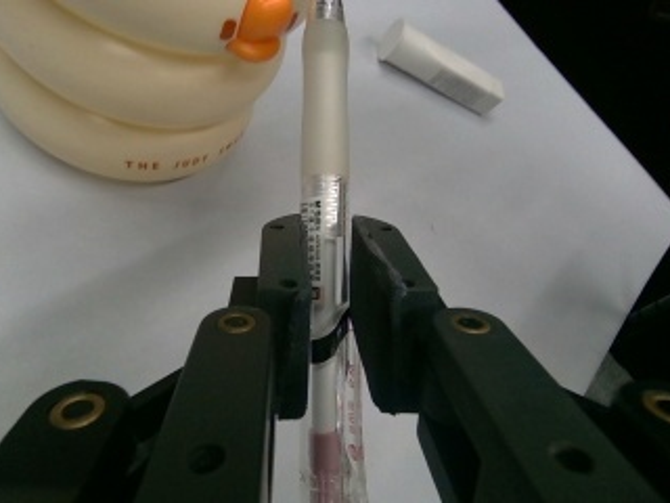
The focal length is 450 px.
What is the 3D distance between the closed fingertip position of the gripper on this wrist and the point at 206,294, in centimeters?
7.2

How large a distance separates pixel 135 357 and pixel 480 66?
0.33m

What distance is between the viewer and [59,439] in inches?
2.05

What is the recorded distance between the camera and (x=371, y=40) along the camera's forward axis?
299mm

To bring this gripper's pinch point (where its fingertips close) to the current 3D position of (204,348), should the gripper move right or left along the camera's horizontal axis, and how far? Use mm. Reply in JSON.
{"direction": "left", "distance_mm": 20}

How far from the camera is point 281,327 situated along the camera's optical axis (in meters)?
0.08

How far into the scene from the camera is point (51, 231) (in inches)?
5.73

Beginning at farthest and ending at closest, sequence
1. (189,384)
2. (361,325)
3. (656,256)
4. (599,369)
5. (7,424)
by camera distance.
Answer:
1. (656,256)
2. (599,369)
3. (7,424)
4. (361,325)
5. (189,384)

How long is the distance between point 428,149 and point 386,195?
57 mm

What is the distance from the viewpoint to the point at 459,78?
0.969 ft

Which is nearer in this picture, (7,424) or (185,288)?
(7,424)

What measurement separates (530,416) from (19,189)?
0.16 meters

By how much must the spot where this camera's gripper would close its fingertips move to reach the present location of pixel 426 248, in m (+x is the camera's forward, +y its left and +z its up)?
(0.128, -0.047, 0.008)

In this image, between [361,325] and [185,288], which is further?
[185,288]

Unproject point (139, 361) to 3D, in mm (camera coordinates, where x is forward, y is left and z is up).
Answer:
(144, 64, -36)

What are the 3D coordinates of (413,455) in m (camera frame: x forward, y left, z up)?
(0.182, -0.031, -0.081)

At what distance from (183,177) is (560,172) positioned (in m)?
0.28

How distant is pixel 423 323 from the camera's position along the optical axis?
0.08m

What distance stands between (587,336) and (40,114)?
0.971 feet

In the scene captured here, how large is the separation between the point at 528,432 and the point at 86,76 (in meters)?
0.13

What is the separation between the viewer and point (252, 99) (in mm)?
155

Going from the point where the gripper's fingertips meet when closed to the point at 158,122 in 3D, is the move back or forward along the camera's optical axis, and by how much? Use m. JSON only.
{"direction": "forward", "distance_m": 0.021}

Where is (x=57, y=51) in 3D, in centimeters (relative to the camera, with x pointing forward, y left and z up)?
(11.3, 7.4, 5.3)

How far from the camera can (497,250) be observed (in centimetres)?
27.2

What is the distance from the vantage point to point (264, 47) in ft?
0.40

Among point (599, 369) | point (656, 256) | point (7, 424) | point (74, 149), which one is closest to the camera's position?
point (7, 424)

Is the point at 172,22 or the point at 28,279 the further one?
the point at 28,279
